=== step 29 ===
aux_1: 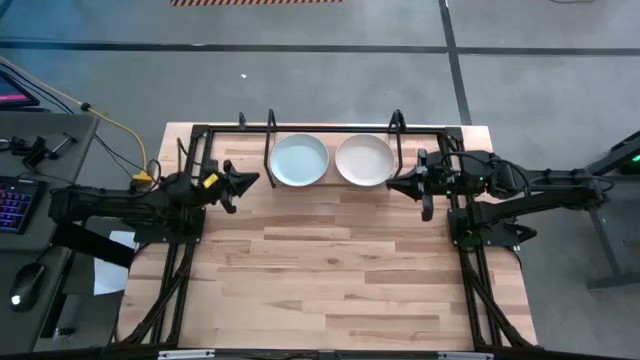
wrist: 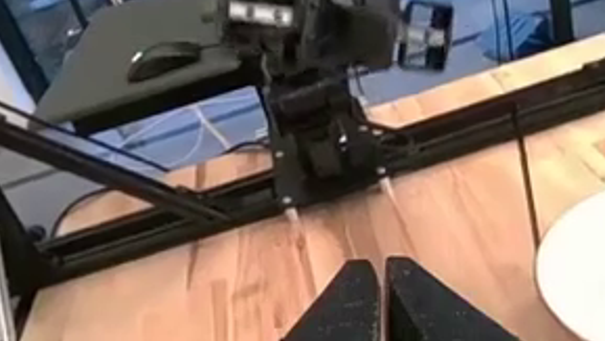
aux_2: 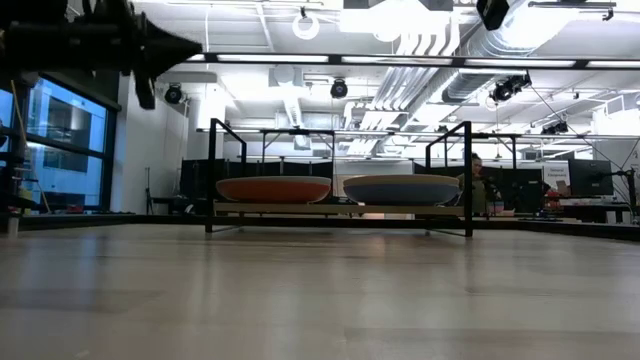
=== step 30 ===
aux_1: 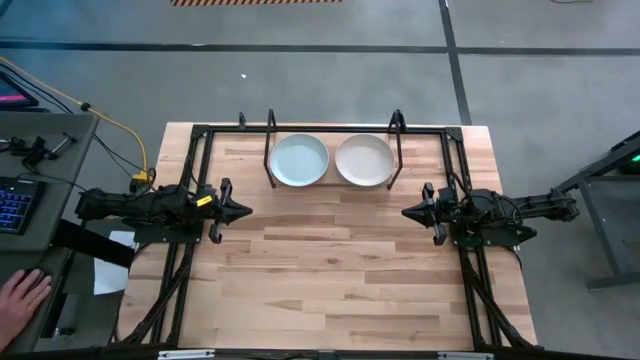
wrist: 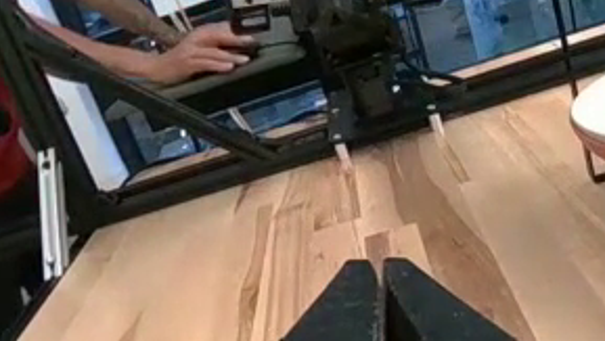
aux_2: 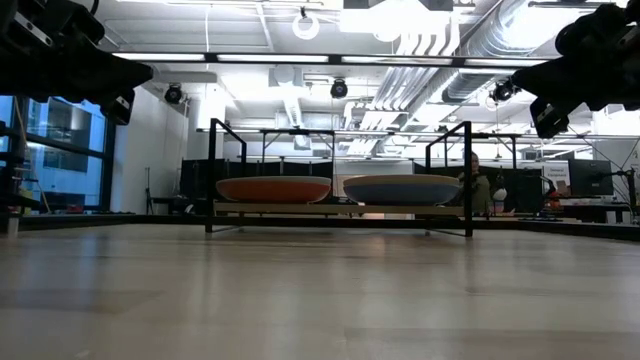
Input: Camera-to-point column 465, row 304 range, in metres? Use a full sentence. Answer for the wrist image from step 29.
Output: Looking through the camera, point column 465, row 304 is about 0.084 m away.
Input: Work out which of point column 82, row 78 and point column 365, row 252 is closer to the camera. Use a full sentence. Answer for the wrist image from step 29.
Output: From the camera's viewpoint, the closer of point column 82, row 78 and point column 365, row 252 is point column 365, row 252.
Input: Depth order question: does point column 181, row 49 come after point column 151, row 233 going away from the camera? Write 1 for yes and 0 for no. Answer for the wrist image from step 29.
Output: 1
